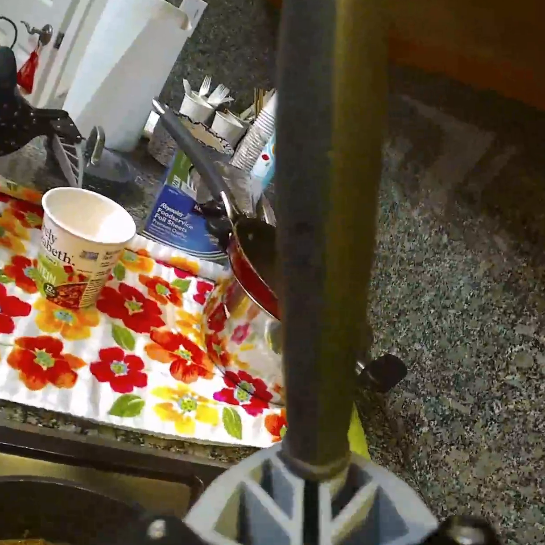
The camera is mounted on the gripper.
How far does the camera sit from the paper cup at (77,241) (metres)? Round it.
It's about 0.38 metres away.
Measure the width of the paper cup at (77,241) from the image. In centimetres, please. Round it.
8 centimetres
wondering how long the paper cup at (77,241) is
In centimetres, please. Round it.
Estimated 12 centimetres.
